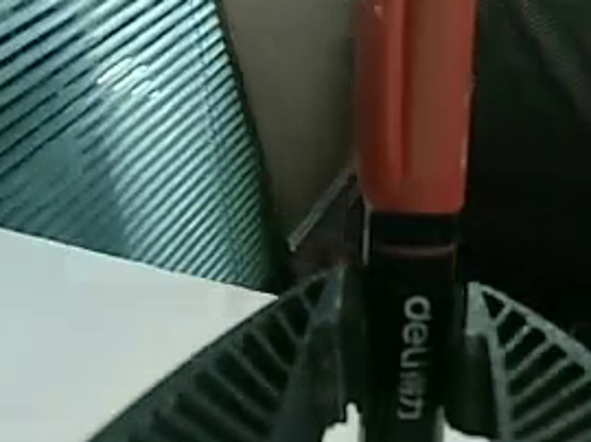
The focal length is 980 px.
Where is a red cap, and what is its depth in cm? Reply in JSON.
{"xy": [414, 27], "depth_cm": 12.3}
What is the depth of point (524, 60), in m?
0.833
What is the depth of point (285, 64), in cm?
132.5
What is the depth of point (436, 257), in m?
0.131
